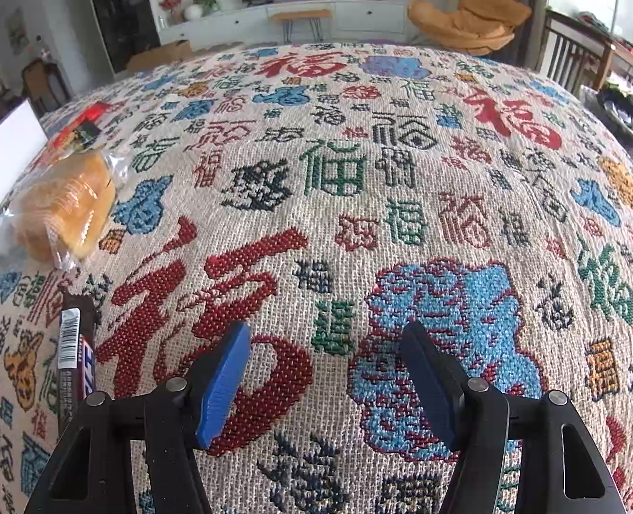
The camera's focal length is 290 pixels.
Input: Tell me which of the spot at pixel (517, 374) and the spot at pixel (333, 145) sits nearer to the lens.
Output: spot at pixel (517, 374)
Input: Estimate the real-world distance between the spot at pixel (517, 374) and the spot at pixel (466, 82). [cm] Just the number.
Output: 34.0
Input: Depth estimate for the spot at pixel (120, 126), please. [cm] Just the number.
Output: 27.8
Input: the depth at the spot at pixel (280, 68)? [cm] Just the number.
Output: 31.6
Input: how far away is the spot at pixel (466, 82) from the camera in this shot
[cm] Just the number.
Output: 28.2
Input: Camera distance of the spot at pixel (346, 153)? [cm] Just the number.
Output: 18.3
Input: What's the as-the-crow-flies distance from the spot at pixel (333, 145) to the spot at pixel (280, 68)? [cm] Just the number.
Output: 21.6
